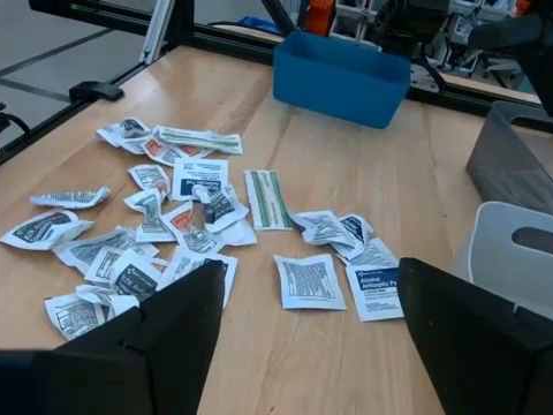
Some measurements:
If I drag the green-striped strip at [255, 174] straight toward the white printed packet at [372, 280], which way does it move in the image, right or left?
Right.
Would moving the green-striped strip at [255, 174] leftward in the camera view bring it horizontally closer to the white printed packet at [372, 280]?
No.
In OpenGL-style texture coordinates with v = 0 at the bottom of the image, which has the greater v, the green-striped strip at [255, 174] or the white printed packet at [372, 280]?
The green-striped strip.
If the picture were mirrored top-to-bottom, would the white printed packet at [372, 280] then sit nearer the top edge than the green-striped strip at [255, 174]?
Yes.
